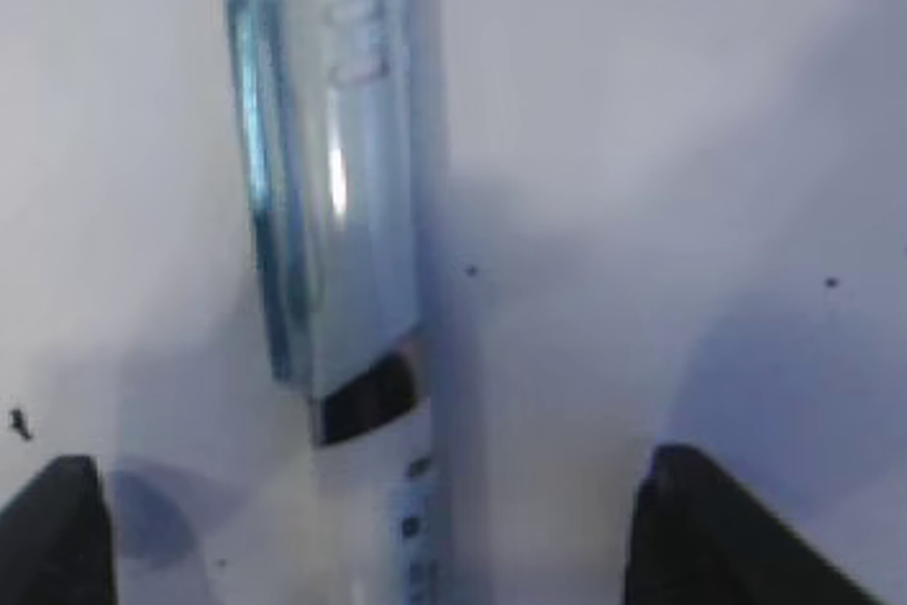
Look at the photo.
Does the direction the gripper faces take it within 0.01 metres of the clip seen at <270, 221>?
A. No B. Yes
A. No
What's the approach-axis offset to the clip seen at <270, 221> from the fingertips?
0.006 metres
